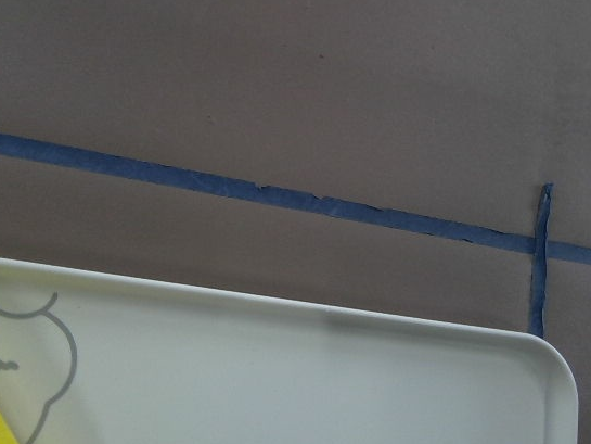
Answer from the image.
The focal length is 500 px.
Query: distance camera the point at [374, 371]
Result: Somewhere near 25 cm.
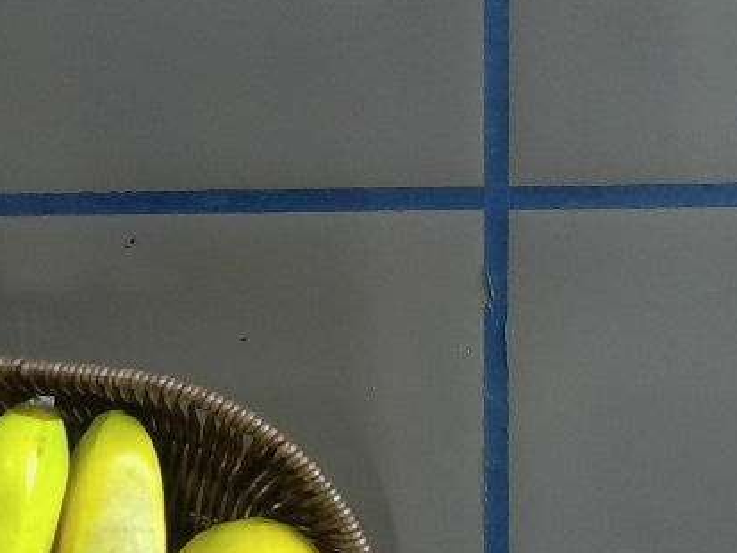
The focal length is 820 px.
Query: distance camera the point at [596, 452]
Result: Somewhere near 35 cm.
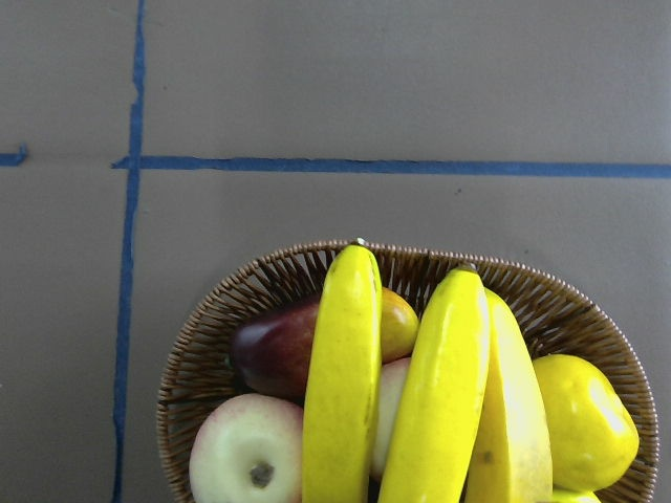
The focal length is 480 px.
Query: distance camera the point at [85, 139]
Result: Somewhere near 37 cm.
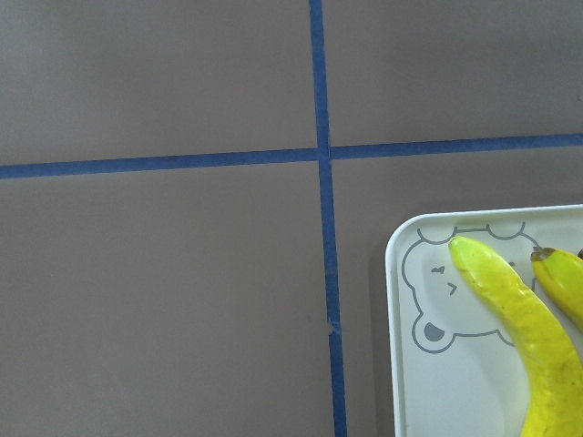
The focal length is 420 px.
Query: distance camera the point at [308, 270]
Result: Somewhere near 33 cm.
